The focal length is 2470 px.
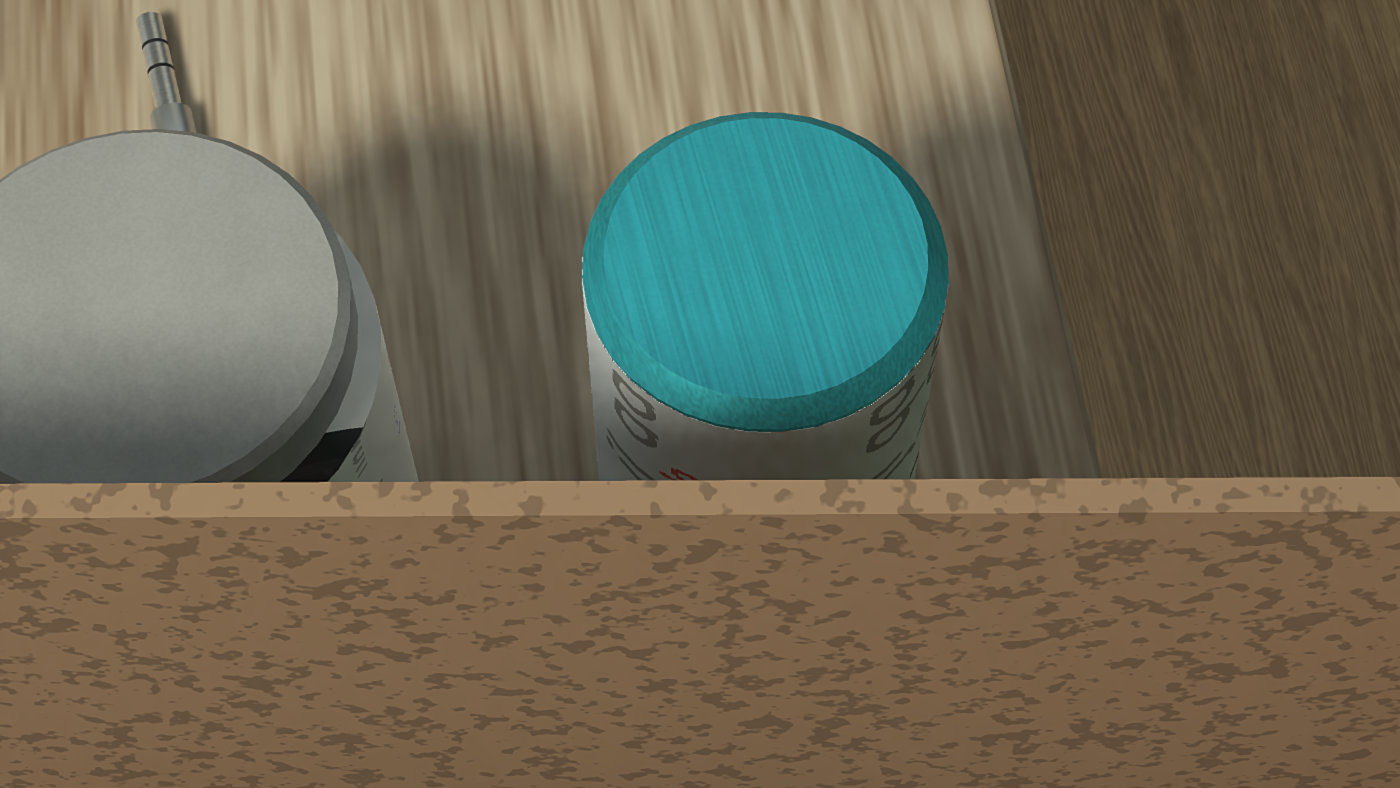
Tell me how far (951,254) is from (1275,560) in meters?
0.264

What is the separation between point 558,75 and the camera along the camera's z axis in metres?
0.605

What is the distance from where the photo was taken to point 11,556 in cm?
32.0

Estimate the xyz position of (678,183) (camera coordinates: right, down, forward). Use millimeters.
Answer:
(-4, -38, 447)

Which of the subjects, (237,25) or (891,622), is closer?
(891,622)

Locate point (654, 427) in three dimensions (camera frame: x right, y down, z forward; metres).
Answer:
(-0.008, 0.006, 0.443)

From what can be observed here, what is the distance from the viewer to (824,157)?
44.9 centimetres

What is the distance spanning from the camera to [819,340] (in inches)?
17.01

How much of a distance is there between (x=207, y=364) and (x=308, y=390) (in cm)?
1.9

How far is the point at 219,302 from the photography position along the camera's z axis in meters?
0.446

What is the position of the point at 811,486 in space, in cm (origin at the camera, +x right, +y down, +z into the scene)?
(1.4, 1.2, 31.1)

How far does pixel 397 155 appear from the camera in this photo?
23.39 inches

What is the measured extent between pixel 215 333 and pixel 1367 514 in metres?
0.218

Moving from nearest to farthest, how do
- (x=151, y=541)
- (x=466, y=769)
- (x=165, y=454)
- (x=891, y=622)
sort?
(x=151, y=541) < (x=891, y=622) < (x=466, y=769) < (x=165, y=454)

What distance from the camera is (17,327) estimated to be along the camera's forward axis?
1.454 feet

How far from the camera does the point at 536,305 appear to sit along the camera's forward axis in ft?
1.887

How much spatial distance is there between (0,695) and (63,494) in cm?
6.8

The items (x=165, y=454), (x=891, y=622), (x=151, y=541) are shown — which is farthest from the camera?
(x=165, y=454)

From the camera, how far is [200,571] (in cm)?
32.5

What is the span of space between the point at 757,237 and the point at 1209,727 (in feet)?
0.397

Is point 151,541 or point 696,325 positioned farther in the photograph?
point 696,325

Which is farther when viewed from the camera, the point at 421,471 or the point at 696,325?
the point at 421,471

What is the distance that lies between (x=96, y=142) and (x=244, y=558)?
165 millimetres
